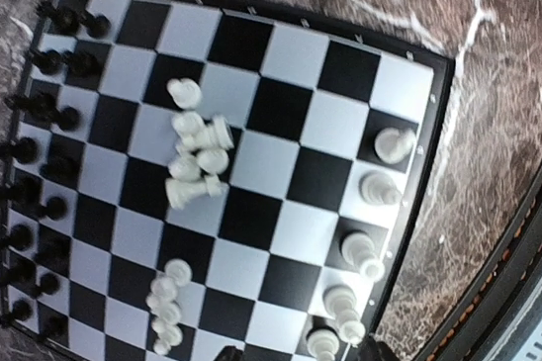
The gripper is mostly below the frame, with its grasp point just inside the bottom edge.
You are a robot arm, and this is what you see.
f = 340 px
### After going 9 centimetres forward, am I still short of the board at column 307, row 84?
yes

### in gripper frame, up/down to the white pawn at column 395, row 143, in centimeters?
3.3 centimetres up

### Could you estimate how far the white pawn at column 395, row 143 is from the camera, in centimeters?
17.4 centimetres

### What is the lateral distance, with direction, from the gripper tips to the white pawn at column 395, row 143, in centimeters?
4.9 centimetres right

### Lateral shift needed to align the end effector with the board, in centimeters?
0.2 centimetres right

